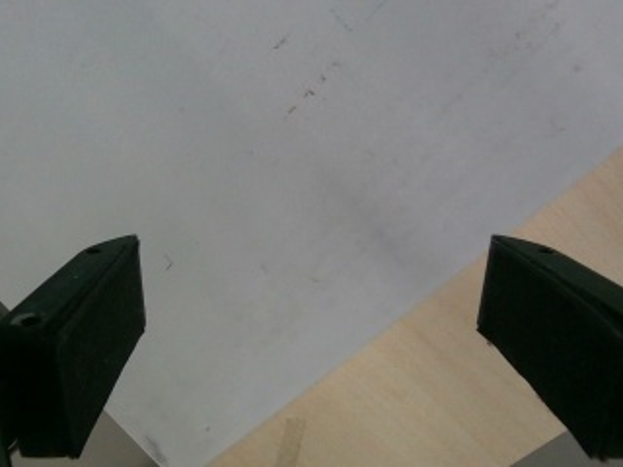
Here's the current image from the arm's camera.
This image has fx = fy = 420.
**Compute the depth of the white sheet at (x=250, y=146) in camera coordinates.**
The depth is 0.214 m.

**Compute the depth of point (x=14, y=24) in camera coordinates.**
The depth is 0.210 m.

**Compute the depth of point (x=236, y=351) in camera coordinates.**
The depth is 0.235 m.

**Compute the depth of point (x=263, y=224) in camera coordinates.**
The depth is 0.221 m.

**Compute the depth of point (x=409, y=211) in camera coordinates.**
The depth is 0.215 m.

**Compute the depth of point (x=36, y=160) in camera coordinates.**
The depth is 0.223 m.

